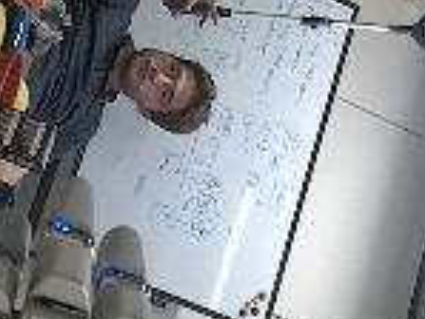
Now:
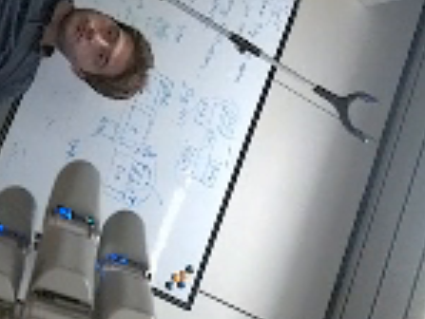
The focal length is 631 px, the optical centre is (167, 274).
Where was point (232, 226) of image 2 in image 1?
[302, 249]
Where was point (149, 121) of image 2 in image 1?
[213, 151]
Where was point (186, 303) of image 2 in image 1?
out of view
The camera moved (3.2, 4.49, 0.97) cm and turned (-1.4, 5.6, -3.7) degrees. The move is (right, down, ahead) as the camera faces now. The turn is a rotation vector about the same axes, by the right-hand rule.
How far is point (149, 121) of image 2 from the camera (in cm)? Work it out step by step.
Match in image 1: (213, 151)
Lens distortion: small, but non-square pixels can throw off triangulation
Depth by eye ≈ 213.6 cm
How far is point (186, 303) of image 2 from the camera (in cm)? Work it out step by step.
Match in image 1: out of view, so can't triangulate
Depth by eye ≈ 215.8 cm
